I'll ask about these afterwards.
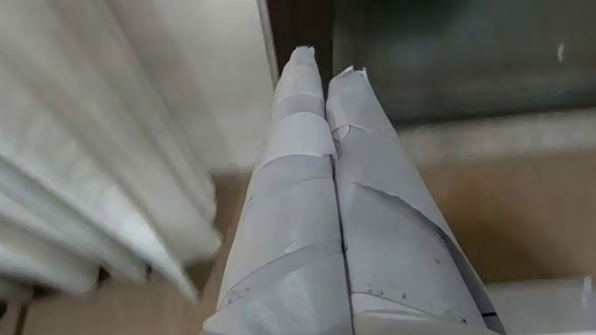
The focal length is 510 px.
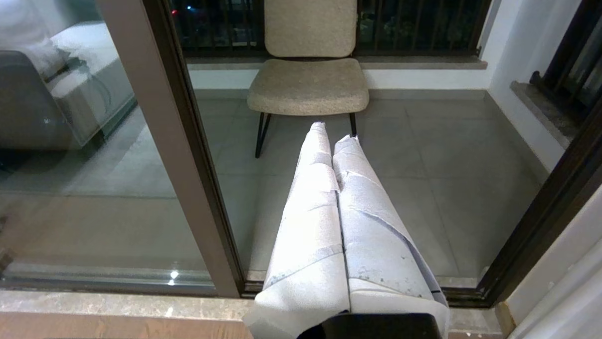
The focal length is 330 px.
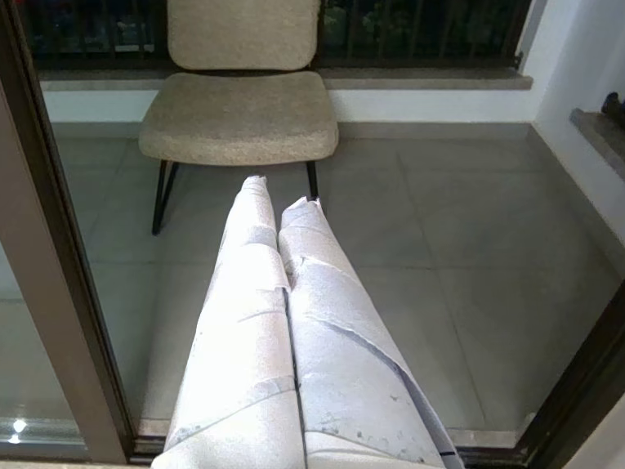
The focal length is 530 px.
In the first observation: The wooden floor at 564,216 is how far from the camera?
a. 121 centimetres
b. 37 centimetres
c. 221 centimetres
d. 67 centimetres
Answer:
a
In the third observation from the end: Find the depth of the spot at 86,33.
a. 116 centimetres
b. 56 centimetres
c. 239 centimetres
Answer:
b
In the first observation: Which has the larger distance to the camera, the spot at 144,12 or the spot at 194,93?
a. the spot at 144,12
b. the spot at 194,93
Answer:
b
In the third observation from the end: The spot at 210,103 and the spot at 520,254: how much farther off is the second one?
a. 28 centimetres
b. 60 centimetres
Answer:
a
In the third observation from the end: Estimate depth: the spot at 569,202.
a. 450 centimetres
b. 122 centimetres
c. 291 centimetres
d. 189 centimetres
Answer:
b
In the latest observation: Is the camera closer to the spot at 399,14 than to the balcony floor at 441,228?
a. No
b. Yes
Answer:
a
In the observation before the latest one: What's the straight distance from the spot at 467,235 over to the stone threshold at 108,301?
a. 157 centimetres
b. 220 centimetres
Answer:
a
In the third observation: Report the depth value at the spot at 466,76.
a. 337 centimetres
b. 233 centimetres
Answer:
b
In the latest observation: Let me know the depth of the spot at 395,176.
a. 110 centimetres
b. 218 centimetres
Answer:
b
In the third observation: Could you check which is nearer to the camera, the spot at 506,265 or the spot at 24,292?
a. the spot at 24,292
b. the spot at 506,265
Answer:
a
